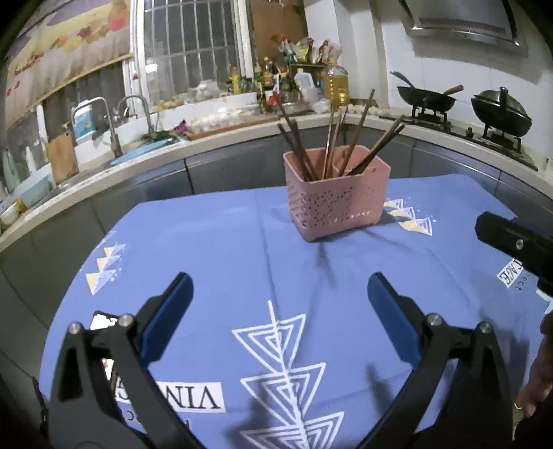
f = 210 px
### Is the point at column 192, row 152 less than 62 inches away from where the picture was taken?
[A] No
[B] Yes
[B]

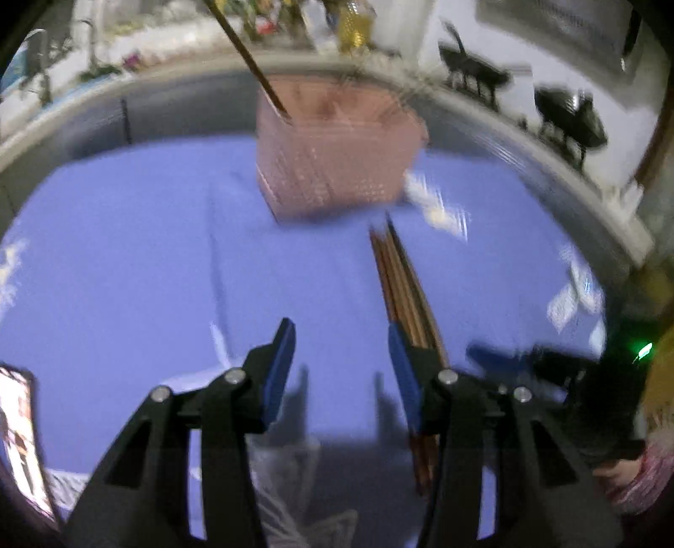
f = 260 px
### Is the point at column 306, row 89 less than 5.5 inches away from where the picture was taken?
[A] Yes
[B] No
[B]

